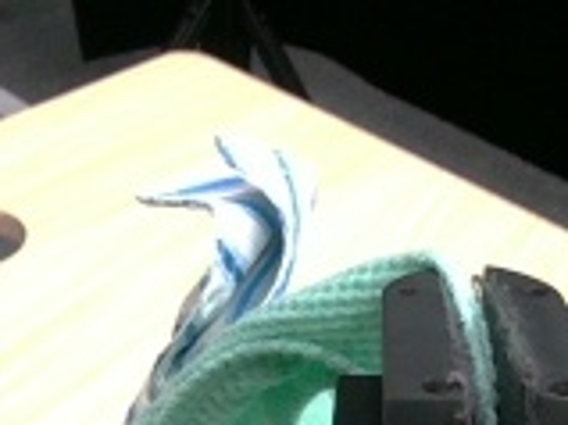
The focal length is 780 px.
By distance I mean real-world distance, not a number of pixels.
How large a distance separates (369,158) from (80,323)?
0.760 ft

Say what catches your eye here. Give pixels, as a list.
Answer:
- green cloth (230, 394)

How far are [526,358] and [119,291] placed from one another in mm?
348

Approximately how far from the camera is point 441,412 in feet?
0.244

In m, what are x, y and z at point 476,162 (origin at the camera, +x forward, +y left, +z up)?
(1.649, -0.418, 0.107)

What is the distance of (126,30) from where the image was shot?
5.498 feet

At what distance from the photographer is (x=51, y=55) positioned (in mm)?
1999

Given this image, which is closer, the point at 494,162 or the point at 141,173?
the point at 141,173

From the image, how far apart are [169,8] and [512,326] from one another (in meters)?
1.659

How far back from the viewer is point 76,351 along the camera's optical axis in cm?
37.4

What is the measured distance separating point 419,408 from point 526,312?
0.082 ft

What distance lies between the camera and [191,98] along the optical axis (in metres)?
0.575

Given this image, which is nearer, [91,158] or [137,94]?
[91,158]

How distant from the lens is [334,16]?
5.555 ft

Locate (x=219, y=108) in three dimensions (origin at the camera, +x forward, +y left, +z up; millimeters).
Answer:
(567, 42, 71)

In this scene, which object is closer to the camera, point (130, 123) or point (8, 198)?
point (8, 198)

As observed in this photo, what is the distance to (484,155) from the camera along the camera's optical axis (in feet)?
5.514

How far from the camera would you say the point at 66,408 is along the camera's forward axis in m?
0.347
